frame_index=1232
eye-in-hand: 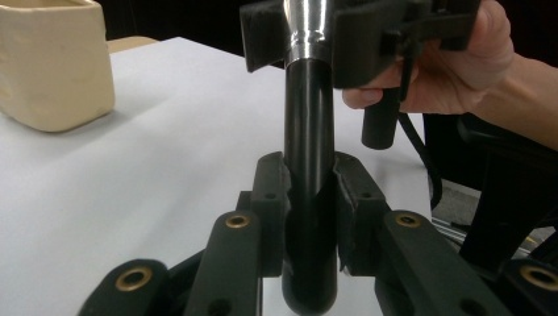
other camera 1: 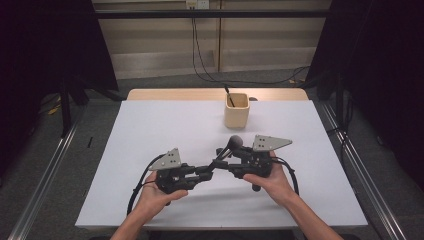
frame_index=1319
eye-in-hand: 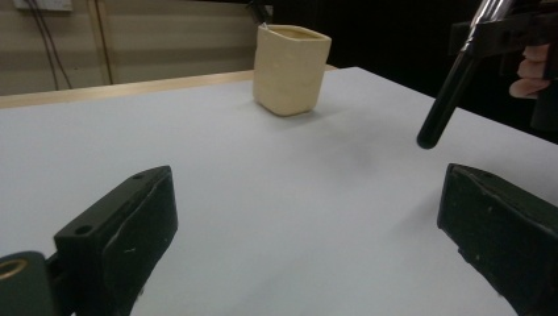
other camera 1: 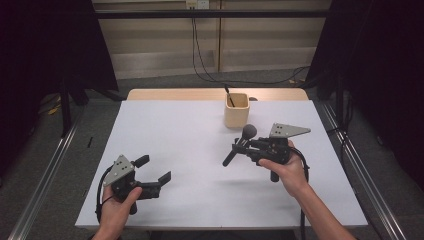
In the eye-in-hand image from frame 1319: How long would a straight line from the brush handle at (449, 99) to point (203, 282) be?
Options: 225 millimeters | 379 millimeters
225 millimeters

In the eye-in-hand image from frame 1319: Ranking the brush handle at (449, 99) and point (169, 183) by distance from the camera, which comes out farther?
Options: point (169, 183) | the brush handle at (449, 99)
the brush handle at (449, 99)

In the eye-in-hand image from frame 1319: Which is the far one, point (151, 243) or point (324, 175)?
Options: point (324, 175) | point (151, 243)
point (324, 175)

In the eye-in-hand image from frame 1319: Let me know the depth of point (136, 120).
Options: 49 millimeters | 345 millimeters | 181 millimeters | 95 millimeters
345 millimeters

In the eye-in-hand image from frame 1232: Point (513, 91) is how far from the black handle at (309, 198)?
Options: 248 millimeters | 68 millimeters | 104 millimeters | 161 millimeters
248 millimeters

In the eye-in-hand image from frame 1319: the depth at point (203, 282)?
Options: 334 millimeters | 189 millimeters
189 millimeters

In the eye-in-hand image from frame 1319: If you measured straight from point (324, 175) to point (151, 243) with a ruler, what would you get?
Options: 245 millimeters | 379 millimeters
245 millimeters

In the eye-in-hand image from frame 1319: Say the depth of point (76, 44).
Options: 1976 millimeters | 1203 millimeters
1203 millimeters

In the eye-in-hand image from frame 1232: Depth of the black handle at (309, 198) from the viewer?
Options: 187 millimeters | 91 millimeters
91 millimeters

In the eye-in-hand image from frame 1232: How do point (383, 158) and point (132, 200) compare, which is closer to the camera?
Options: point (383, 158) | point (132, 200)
point (132, 200)

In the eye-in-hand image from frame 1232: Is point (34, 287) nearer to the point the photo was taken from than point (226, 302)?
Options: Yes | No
No

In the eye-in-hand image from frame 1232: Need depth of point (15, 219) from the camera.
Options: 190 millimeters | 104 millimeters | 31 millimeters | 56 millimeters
190 millimeters

